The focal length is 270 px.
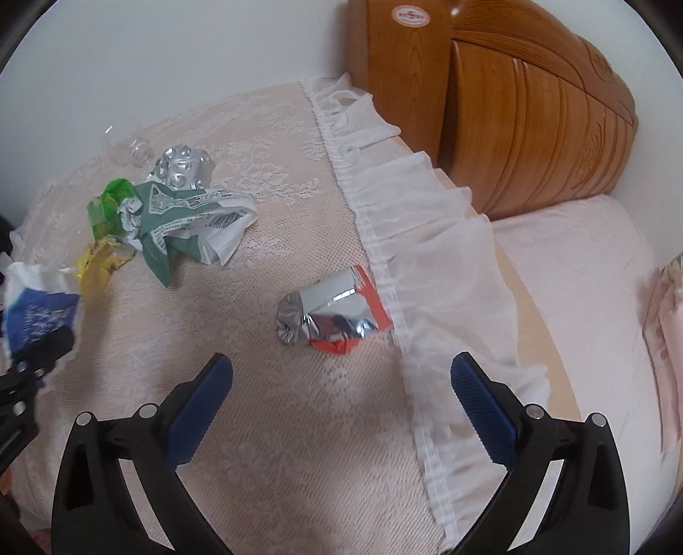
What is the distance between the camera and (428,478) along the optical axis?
0.372 feet

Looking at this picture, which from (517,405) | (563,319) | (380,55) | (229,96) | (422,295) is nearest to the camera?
(517,405)

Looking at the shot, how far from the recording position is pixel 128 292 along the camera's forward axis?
173 millimetres

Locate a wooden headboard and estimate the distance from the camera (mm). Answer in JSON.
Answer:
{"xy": [514, 118], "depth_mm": 352}

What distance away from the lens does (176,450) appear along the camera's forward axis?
0.183ft

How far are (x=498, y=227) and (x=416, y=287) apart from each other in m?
0.58

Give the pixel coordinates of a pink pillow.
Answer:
(671, 342)

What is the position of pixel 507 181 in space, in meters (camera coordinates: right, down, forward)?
(0.366, -0.212, 0.477)

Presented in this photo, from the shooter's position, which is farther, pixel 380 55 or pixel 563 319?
pixel 563 319

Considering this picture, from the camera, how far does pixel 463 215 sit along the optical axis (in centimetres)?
18.3

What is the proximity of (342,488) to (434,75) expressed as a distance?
47.7 cm

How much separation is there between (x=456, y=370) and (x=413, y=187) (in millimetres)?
160

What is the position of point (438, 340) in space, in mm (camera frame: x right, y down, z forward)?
(58, 38, 150)

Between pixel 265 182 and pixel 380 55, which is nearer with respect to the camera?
pixel 265 182

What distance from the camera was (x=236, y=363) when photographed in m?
0.15

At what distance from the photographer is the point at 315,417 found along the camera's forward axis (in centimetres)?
13.5

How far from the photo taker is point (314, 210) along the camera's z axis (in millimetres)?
209

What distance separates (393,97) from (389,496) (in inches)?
17.21

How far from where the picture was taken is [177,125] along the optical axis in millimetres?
301
